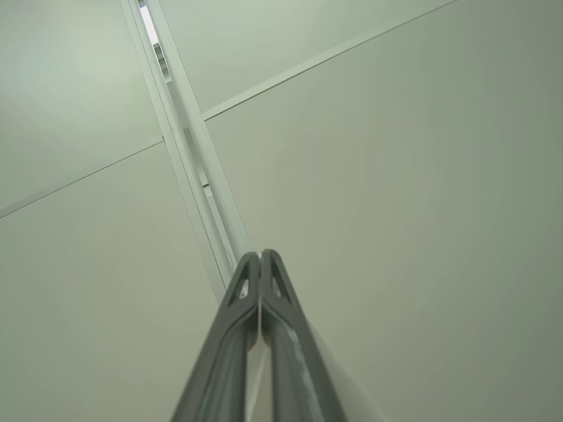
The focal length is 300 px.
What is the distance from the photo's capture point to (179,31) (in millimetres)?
484

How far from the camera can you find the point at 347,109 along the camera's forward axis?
418 millimetres

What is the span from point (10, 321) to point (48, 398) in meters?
0.127

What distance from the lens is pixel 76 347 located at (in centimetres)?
38.3

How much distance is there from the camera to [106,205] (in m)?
0.426

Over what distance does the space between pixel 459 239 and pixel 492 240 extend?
0.135ft

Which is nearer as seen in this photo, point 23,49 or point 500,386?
point 500,386

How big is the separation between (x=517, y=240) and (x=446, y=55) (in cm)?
26.7

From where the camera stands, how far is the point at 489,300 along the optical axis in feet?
1.209

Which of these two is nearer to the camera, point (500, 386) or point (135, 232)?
point (500, 386)

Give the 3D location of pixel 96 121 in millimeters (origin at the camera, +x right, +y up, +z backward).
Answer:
(-290, 141, -436)

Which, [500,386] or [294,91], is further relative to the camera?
[294,91]

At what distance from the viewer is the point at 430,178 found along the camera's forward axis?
0.396m

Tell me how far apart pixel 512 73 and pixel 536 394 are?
1.319ft

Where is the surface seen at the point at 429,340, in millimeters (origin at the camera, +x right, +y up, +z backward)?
(172, -152, -358)

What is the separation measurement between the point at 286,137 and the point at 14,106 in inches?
17.79

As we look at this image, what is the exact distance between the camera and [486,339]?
1.159 ft

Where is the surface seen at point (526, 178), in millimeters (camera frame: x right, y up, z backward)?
(316, 43, -399)

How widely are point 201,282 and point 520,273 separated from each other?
404 millimetres

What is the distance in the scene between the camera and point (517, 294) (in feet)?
1.213

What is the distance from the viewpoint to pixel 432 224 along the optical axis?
1.273ft
